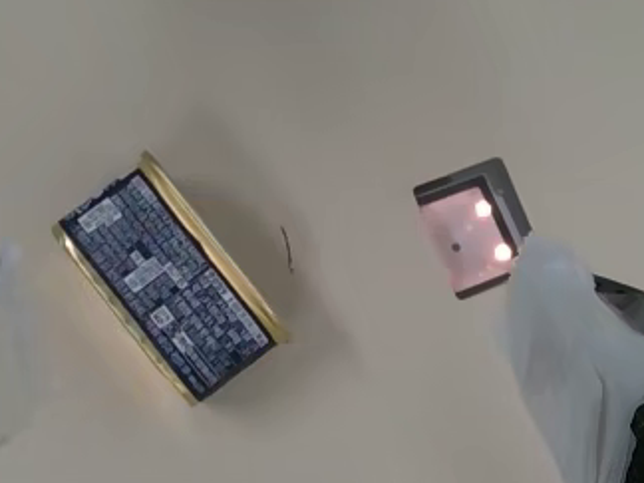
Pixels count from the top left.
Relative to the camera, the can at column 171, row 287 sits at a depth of 31.5 cm.
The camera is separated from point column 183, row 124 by 38.2 cm.
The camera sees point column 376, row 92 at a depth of 40.2 cm.
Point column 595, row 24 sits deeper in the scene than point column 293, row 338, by 6.3 cm.
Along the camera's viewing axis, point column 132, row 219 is 32.0 cm out.
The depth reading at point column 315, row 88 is 39.7 cm.
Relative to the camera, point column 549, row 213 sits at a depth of 40.2 cm.
